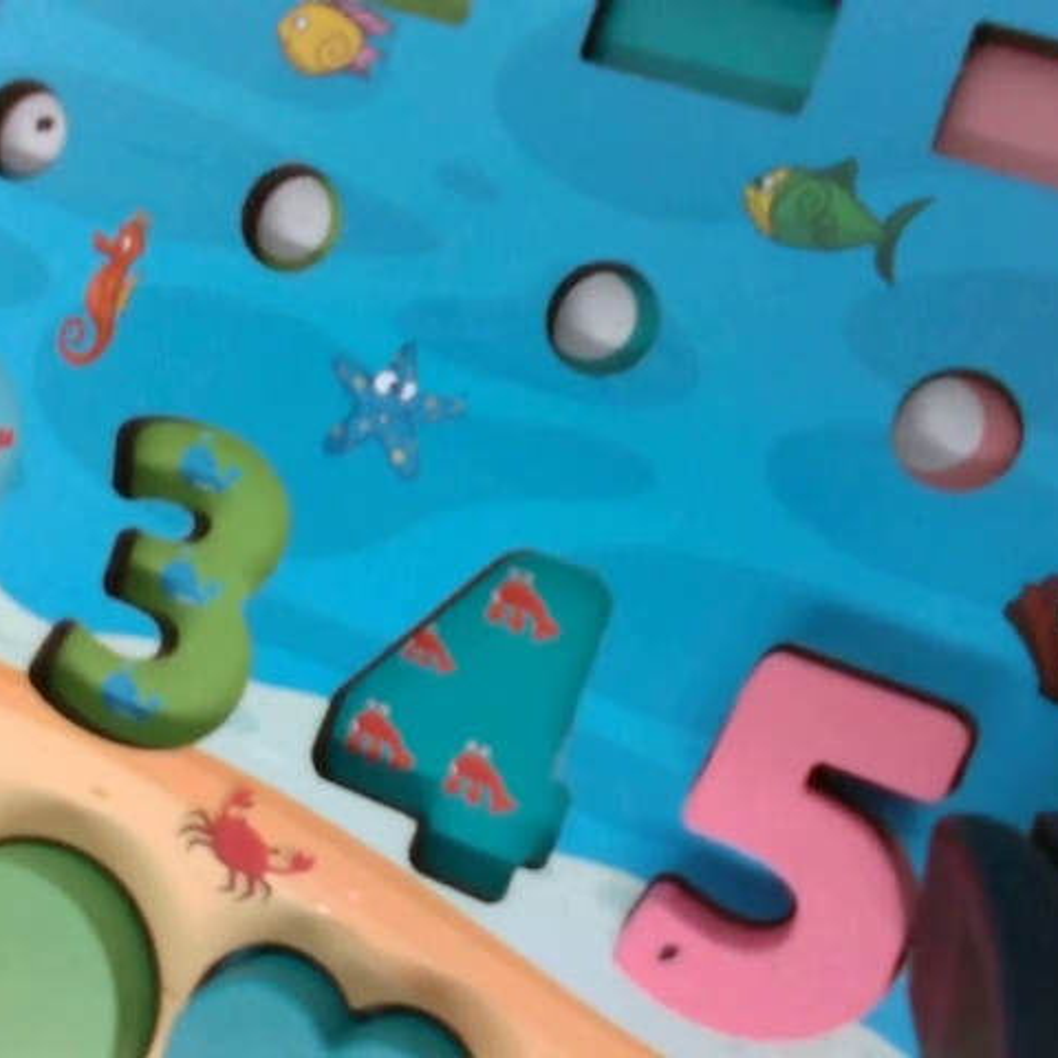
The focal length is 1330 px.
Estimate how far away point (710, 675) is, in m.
0.146
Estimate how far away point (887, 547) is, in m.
0.142
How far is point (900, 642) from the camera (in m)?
0.141
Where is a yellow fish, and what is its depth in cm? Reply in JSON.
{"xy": [329, 42], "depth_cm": 16.0}
